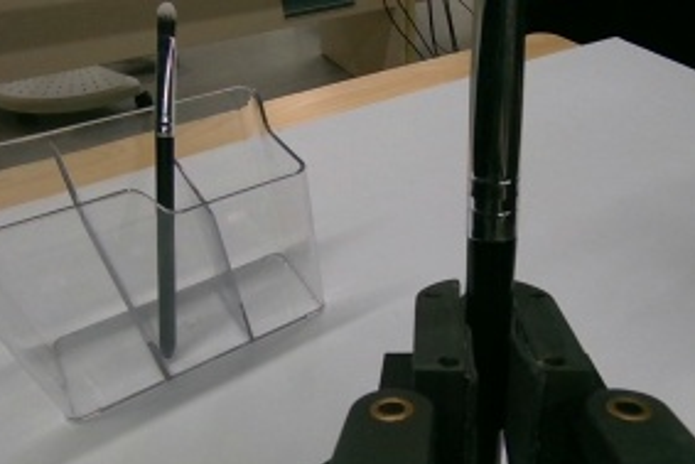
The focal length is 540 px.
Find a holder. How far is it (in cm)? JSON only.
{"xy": [82, 239], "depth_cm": 18.6}
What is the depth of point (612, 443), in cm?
6.4
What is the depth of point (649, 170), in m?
0.391
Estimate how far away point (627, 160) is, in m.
0.399
